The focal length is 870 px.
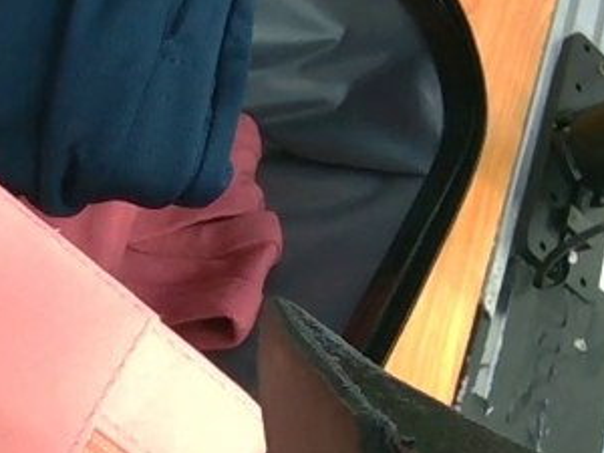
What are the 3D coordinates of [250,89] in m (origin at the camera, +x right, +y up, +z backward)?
(-0.026, 0.066, -0.424)

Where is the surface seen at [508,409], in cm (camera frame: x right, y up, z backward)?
(11.3, -10.5, -53.6)

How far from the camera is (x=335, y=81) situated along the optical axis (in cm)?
42.0

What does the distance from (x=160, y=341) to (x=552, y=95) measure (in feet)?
1.62

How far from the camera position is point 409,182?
1.241ft

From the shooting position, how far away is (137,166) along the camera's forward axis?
251mm

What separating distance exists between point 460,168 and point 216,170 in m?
0.13

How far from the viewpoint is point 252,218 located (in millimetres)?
377

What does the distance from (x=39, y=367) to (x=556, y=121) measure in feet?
1.66

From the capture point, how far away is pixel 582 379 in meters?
0.58

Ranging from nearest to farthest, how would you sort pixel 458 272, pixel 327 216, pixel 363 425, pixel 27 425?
pixel 363 425
pixel 27 425
pixel 327 216
pixel 458 272

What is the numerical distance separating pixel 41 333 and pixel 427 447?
12.8 cm

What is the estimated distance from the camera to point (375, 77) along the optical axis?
41.1 cm

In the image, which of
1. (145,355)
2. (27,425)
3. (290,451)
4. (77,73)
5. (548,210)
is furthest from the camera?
(548,210)

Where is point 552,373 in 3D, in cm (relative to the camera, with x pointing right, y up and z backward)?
(14.5, -8.8, -56.8)

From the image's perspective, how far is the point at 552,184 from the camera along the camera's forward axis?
0.61 metres

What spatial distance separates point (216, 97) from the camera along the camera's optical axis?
0.889 feet

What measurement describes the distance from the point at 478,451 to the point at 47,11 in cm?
19.5

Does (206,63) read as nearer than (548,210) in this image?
Yes

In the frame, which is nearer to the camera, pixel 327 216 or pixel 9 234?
pixel 9 234

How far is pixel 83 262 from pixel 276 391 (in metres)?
0.09

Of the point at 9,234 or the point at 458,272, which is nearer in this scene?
the point at 9,234

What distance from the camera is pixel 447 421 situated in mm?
100
